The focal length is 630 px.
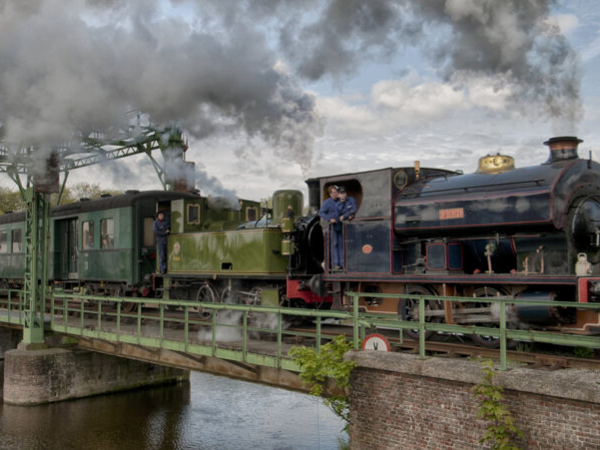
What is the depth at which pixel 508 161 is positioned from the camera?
10095mm

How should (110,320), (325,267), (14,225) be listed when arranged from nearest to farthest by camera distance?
1. (325,267)
2. (110,320)
3. (14,225)

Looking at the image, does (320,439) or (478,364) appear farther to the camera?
(320,439)

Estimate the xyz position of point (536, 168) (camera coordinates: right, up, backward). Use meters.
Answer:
(3.60, 0.87, -9.40)

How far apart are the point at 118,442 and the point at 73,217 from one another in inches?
335

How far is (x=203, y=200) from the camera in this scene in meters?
15.6

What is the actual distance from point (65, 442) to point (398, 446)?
872cm

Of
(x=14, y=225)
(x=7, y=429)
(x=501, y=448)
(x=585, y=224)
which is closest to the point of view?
(x=501, y=448)

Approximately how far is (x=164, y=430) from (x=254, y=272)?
4443 mm

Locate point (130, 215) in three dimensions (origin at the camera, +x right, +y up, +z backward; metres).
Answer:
(-4.54, 0.27, -16.94)

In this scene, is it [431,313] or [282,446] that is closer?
[431,313]

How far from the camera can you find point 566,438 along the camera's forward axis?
20.1ft

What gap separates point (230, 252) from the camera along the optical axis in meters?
13.8

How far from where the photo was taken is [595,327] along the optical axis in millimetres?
8291

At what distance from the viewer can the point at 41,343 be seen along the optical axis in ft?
53.2

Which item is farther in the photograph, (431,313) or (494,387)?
(431,313)

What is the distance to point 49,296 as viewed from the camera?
17463mm

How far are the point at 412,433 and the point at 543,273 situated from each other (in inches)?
125

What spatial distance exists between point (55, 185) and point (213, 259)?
201 inches

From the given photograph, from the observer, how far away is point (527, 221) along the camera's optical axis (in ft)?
29.5

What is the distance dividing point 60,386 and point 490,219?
11878 millimetres

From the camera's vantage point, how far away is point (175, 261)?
15.4 metres

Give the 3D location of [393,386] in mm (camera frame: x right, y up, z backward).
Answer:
(1161, -2000, -7701)
